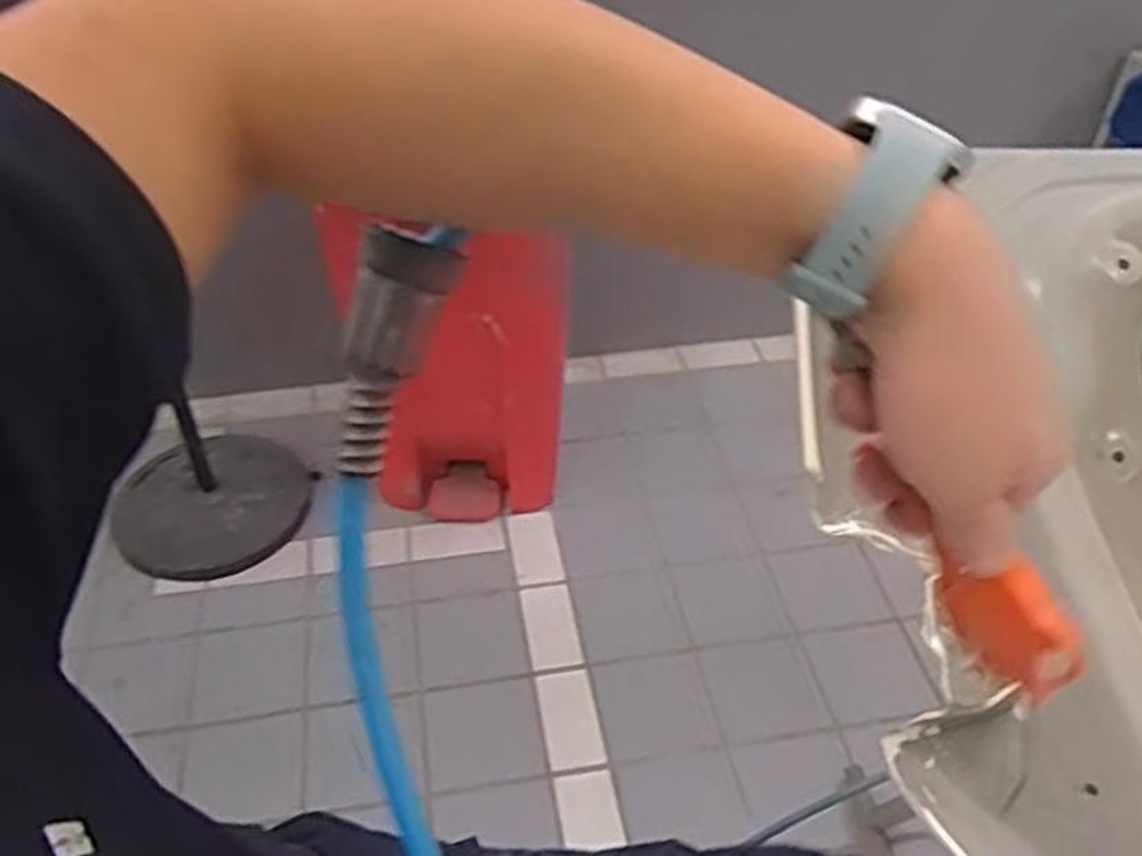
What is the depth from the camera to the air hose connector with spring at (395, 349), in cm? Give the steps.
Edge pixels: (418, 230), (363, 478)
Actual span parallel to the image plane ≈ 10.1 cm
Apparent span = √((418 - 363)² + (478 - 230)²) = 254 px
Focal length ≈ 980 px
Distance from the camera = focal length · actual span / apparent span = 980 · 10.1 / 254 = 39.0 cm
